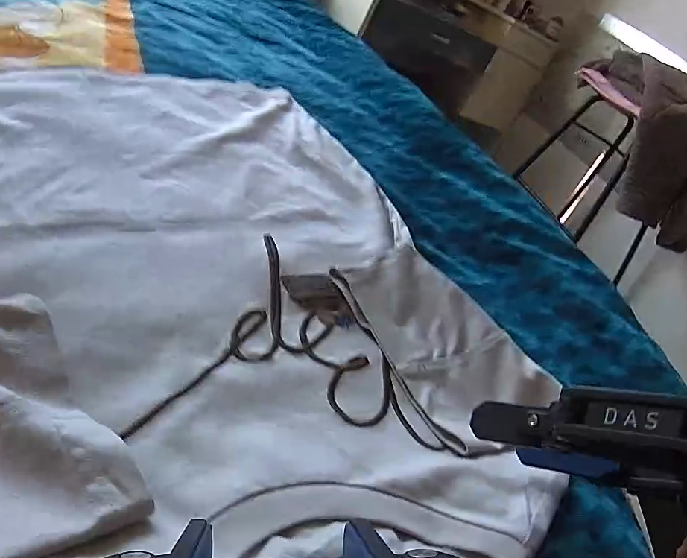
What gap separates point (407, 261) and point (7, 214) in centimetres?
27.4

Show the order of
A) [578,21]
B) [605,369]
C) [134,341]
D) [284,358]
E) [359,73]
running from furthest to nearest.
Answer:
[578,21]
[359,73]
[605,369]
[284,358]
[134,341]

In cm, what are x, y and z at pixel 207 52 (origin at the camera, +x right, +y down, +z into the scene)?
(-16.8, -30.8, 67.8)

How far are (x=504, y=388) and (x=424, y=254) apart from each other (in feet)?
0.495

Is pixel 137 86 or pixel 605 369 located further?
pixel 137 86

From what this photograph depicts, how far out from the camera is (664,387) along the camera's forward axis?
15.51 inches

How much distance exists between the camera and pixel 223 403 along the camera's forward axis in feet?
0.834

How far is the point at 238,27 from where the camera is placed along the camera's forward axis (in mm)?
846

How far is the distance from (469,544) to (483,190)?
0.416 m

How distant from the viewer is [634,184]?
1.456 m

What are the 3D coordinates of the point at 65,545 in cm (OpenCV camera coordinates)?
(-9.7, 9.0, 15.9)

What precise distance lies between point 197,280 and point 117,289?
4.9 centimetres

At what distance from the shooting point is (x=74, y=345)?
0.247 m

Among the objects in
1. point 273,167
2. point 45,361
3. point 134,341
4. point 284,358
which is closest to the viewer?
point 45,361

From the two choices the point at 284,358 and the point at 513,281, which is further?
the point at 513,281

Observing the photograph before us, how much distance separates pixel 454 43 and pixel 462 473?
210.5 cm

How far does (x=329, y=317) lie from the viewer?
0.338 m

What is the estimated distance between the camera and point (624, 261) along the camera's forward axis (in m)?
1.818

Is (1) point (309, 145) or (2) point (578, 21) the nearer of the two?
(1) point (309, 145)

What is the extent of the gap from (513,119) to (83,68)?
2.198 metres

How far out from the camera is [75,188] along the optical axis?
343 millimetres

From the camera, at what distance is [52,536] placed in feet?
0.523

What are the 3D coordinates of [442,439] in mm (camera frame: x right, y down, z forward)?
(55, 85, 289)
